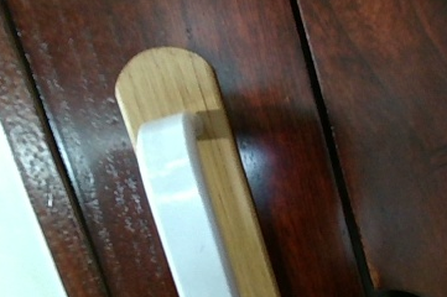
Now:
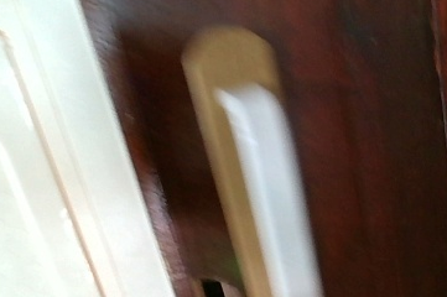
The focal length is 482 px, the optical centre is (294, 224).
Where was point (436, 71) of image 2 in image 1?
out of view
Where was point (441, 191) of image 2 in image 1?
out of view
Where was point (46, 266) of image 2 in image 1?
out of view
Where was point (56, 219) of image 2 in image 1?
out of view
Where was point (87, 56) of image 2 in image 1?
out of view
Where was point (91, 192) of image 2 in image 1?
out of view
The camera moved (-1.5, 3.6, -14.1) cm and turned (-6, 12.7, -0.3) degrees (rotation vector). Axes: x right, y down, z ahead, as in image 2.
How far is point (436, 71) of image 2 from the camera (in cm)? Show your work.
Same point in image 1: out of view, so can't triangulate
Depth: about 30.1 cm
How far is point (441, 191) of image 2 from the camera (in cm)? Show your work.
Same point in image 1: out of view, so can't triangulate
Depth: about 32.9 cm
